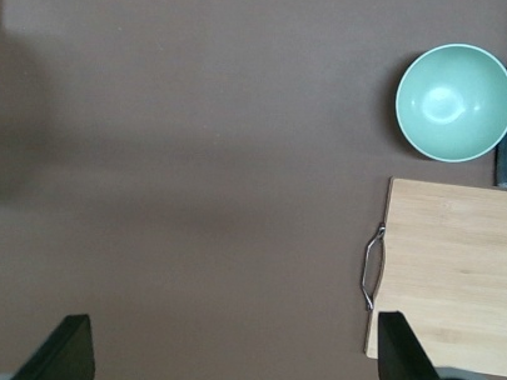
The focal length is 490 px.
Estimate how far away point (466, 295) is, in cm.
60.5
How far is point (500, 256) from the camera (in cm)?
59.9
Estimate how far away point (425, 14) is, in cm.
58.7
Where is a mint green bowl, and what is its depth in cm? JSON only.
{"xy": [456, 95], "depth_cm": 58.4}
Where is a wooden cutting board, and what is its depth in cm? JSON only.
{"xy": [481, 289], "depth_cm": 60.3}
